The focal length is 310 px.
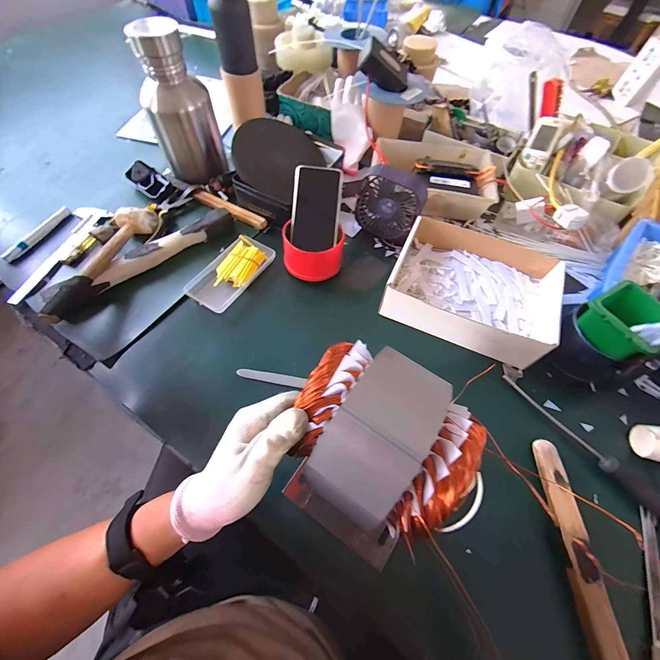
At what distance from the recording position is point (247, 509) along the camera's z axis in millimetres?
257

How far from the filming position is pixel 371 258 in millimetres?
588

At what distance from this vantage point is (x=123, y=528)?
10.79 inches

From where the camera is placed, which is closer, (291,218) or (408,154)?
(291,218)

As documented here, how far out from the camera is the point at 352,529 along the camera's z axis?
348mm

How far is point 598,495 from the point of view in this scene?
395 mm

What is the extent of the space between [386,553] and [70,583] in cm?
29.1

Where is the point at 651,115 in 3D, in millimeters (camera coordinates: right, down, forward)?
(958, -641, 930)

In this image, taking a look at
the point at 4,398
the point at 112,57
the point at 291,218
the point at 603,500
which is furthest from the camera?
the point at 4,398

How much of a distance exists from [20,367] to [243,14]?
56.49 inches

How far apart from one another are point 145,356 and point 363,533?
38.4cm

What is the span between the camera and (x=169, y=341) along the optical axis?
0.480m

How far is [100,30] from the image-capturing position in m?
0.874

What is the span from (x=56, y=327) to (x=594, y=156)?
0.980 meters

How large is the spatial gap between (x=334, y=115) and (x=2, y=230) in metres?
0.698

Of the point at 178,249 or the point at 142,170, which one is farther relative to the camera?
the point at 142,170

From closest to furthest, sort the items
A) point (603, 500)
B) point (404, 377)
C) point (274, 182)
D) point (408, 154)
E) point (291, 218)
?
point (404, 377) → point (603, 500) → point (291, 218) → point (274, 182) → point (408, 154)

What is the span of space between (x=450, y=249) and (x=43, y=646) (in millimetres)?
688

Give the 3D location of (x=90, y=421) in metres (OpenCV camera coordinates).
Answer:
(-0.910, 0.348, 1.182)

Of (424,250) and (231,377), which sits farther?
(424,250)

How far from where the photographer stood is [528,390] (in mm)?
459

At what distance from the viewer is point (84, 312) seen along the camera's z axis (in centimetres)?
49.7

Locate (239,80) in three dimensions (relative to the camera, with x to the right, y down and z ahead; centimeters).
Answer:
(-18.7, -52.0, 64.8)
